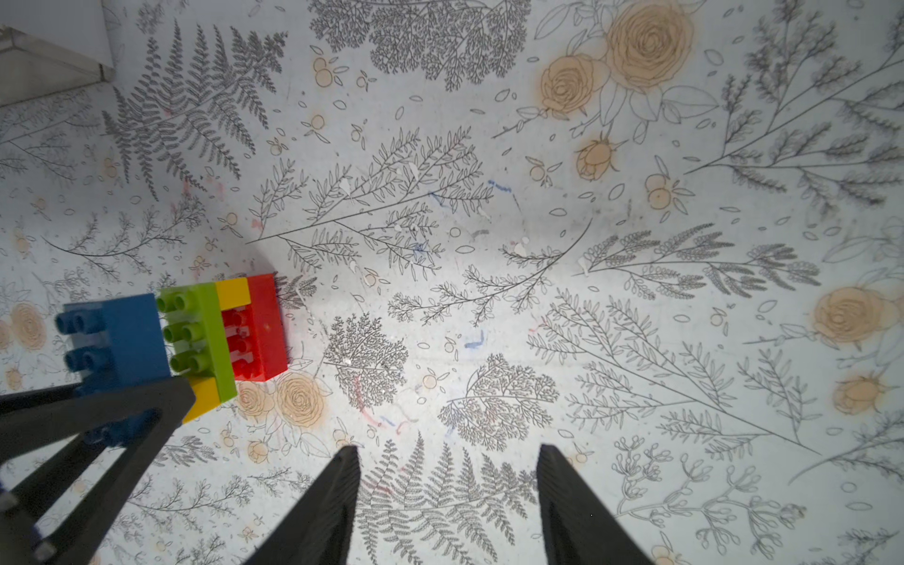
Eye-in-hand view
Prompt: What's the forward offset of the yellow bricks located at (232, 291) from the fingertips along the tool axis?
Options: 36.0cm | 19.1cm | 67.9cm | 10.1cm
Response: 10.1cm

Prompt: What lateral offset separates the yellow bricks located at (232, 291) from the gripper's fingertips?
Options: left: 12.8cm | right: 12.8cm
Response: left: 12.8cm

